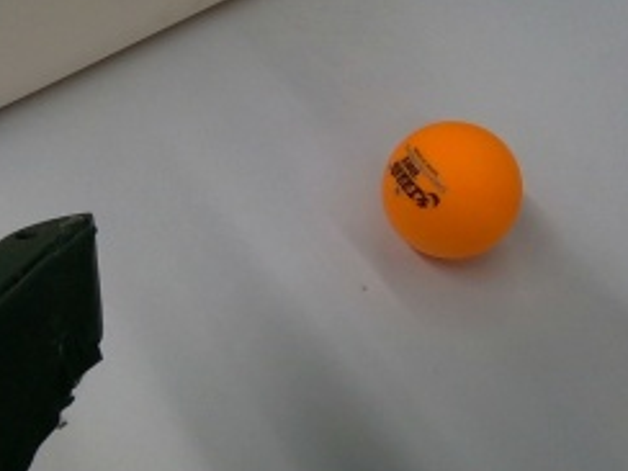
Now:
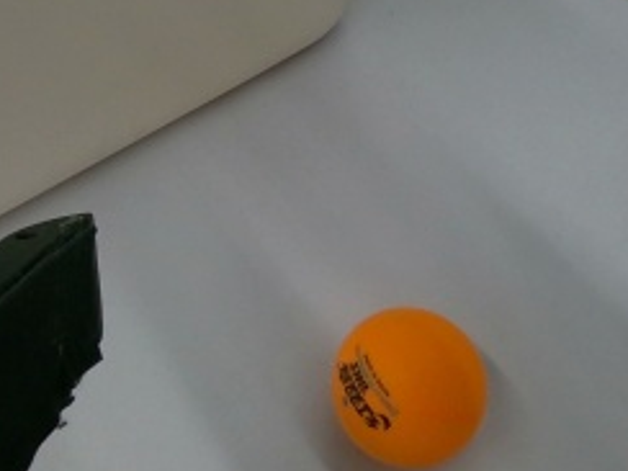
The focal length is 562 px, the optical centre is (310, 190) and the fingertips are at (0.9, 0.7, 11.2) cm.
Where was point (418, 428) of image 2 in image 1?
[463, 206]
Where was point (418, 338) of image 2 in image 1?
[464, 140]
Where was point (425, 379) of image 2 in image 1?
[471, 167]
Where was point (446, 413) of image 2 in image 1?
[489, 194]
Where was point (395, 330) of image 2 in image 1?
[444, 134]
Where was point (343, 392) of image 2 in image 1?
[395, 184]
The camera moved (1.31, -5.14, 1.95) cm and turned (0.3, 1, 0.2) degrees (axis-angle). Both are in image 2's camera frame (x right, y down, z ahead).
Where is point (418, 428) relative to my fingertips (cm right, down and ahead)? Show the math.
Same point in image 1: (463, 206)
Lens distortion: small
Without the rotation = (463, 206) rotated by (-0.3, -1, -0.2) degrees = (453, 208)
Disparity in y = 208 - 428 = -220 px
Pixels from centre = 208 - 190 = 18 px
Depth = (focal length × move down - pixels from centre × move ahead) / disparity = (562 × (-5.14) - 18 × 1.95) / (-220) = (-2888.68 - 35.1) / (-220) = -2923.78 / (-220) = 13.3 cm
Right of the camera = (x - centre x) × depth / focal length = (418 - 310) × 13.3 / 562 = 2.6 cm
Down from the camera = (y - centre y) × depth / focal length = (428 - 190) × 13.3 / 562 = 5.6 cm
Offset = (right, down, depth) - fingertips = (2.6, 5.6, 13.3) - (0.9, 0.7, 11.2) = (1.7, 4.9, 2.1) cm
Is that point where the fingertips would close? no
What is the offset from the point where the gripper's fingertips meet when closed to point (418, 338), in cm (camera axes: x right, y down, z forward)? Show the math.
Same point in image 1: (464, 140)
Lens distortion: small
Without the rotation = (464, 140) rotated by (-0.3, -1, -0.2) degrees = (453, 143)
Disparity in y = 143 - 338 = -195 px
Pixels from centre = 143 - 190 = -47 px
Depth = (focal length × move down - pixels from centre × move ahead) / disparity = (562 × (-5.14) - (-47) × 1.95) / (-195) = (-2888.68 - (-91.65)) / (-195) = -2797.03 / (-195) = 14.3 cm
Right of the camera = (x - centre x) × depth / focal length = (418 - 310) × 14.3 / 562 = 2.7 cm
Down from the camera = (y - centre y) × depth / focal length = (338 - 190) × 14.3 / 562 = 3.8 cm
Offset = (right, down, depth) - fingertips = (2.7, 3.8, 14.3) - (0.9, 0.7, 11.2) = (1.8, 3.1, 3.1) cm
Is that point where the fingertips would close? no
